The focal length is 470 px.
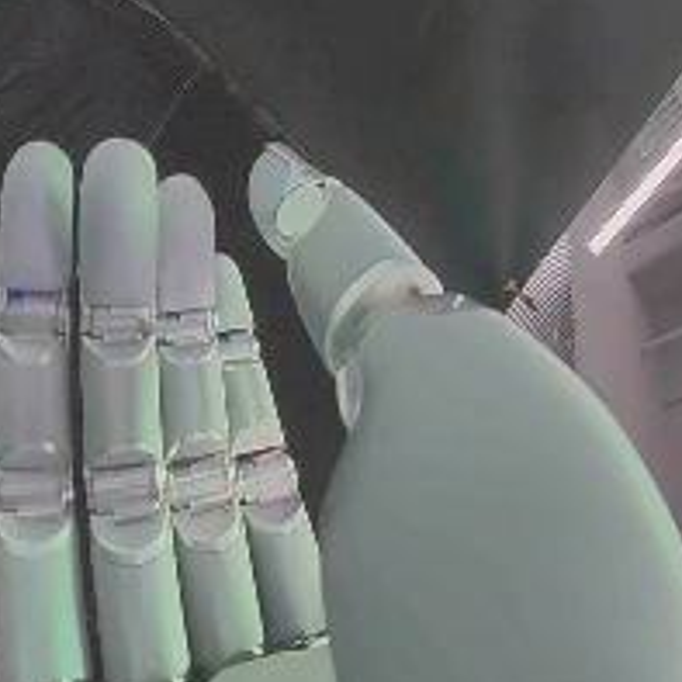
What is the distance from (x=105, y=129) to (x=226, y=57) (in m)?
0.306

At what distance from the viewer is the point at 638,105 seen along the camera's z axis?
1092 mm

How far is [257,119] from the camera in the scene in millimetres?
993

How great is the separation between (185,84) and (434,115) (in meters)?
0.580

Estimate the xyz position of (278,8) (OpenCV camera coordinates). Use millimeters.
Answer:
(-134, -570, 911)

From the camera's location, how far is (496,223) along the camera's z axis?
4.163 ft

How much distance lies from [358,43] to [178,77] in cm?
39.4

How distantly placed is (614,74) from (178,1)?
3.516 feet

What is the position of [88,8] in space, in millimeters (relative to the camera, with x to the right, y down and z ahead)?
(-522, -557, 807)

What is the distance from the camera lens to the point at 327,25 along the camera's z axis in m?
0.944

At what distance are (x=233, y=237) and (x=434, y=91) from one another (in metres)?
0.556

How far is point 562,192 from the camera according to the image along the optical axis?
4.042ft

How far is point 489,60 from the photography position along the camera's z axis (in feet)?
3.324

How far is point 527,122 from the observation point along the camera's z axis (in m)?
1.110

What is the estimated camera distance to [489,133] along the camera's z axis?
1.119 meters

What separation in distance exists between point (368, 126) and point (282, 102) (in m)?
0.210

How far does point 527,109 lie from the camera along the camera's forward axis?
1.089 meters

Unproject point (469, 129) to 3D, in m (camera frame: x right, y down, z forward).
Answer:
(0.318, -0.426, 1.110)
